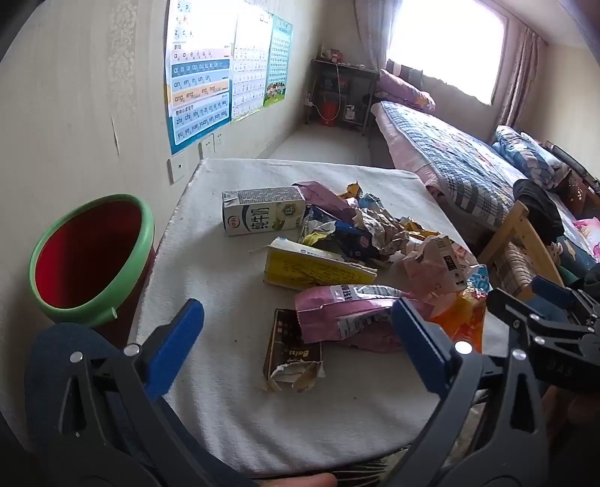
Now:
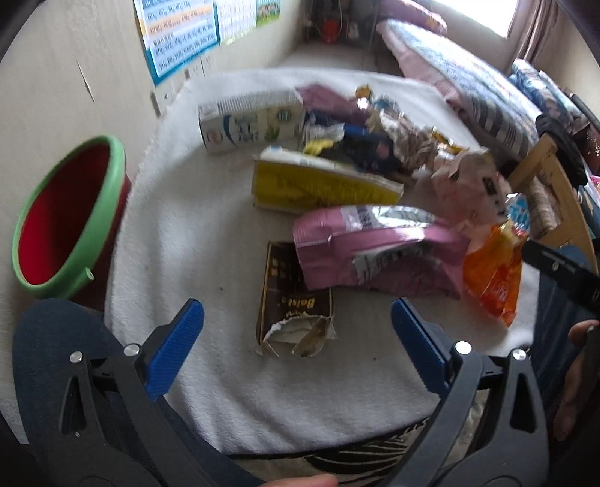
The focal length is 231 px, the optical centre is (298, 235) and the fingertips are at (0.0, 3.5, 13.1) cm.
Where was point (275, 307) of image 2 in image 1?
[280, 354]
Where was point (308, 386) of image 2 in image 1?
[302, 418]
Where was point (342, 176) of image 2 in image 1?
[332, 263]
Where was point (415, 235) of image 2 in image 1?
[384, 304]
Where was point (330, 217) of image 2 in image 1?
[322, 292]
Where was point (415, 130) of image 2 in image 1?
[392, 223]
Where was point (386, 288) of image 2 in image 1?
[363, 346]
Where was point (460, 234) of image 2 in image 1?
[425, 303]
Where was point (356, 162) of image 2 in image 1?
[344, 251]
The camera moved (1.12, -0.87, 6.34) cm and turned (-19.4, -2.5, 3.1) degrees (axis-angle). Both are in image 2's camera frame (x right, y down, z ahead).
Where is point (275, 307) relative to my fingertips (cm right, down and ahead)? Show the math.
Match in image 1: (280, 354)
Lens distortion: too large to triangulate
Depth ≈ 14.8 cm
Right of the camera ≈ -1.5 cm
Down from the camera ≈ 4.8 cm
Offset = (right, down, depth) − fingertips = (-1.5, 4.8, 14.8) − (0.0, 3.5, 13.1) = (-1.5, 1.3, 1.7) cm
If I closed now, would that point be between the fingertips? maybe
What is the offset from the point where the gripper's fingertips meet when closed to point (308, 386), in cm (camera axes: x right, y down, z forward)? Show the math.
Match in image 1: (302, 418)
Lens distortion: too large to triangulate
Depth ≈ 14.2 cm
Right of the camera ≈ 0.7 cm
Down from the camera ≈ 11.0 cm
Offset = (right, down, depth) − fingertips = (0.7, 11.0, 14.2) − (0.0, 3.5, 13.1) = (0.7, 7.5, 1.1) cm
If I closed now, would that point be between the fingertips? no
